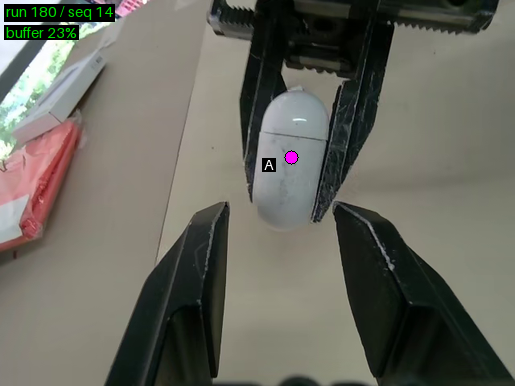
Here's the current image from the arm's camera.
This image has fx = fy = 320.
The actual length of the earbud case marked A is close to 5 centimetres.
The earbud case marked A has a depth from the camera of 10 centimetres.
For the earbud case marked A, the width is 2 centimetres.
